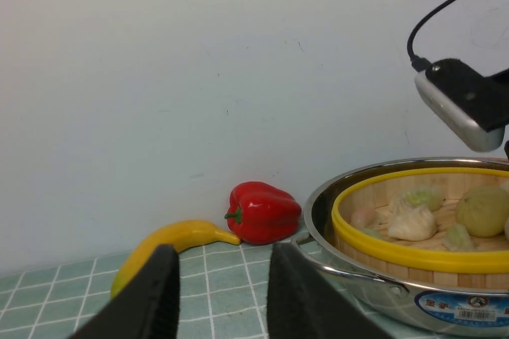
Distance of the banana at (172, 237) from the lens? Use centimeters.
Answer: 60.5cm.
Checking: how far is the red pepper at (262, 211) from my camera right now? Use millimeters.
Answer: Maybe 568mm.
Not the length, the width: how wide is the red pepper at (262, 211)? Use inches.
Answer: My estimate is 3.6in.
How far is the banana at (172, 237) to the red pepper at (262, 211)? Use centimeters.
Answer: Roughly 12.8cm.
